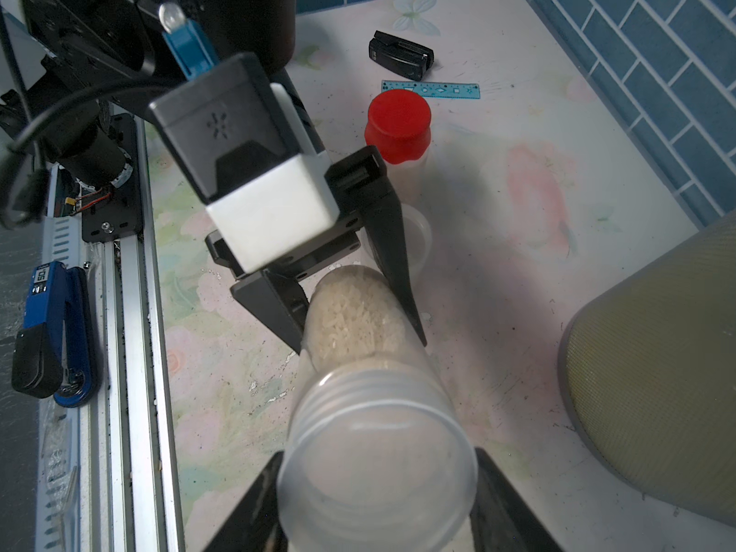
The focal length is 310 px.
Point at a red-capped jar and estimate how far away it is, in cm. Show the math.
Pixel: (398, 123)
Endpoints: (365, 140), (427, 149)
Size in the image = sqrt((427 - 365)^2 + (149 - 140)^2) = 63 px
Physical size: about 6.8 cm
Depth = focal length * physical size / size in the image = 310 * 6.8 / 63 = 33.5 cm
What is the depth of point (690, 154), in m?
0.448
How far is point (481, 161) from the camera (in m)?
0.471
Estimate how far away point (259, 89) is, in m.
0.077
